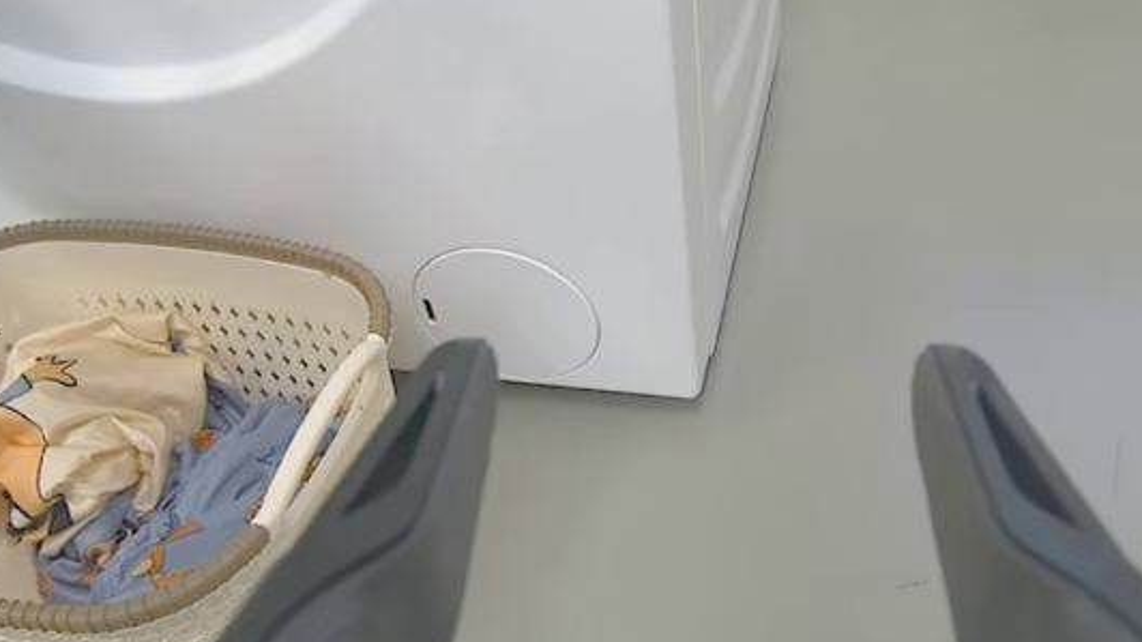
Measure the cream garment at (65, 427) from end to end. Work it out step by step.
True size ≈ 9.4 cm
Edge pixels: (9, 381), (157, 501)
Apparent size = √((157 - 9)² + (501 - 381)²) = 191 px
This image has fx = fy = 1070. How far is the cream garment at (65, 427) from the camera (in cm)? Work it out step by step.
Depth = focal length · true size / apparent size = 1070 · 9.4 / 191 = 52.7 cm
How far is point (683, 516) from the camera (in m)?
0.57
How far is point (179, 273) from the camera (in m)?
0.58
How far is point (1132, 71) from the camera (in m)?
0.87
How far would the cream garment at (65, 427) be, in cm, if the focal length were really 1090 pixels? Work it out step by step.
Depth = focal length · true size / apparent size = 1090 · 9.4 / 191 = 53.6 cm
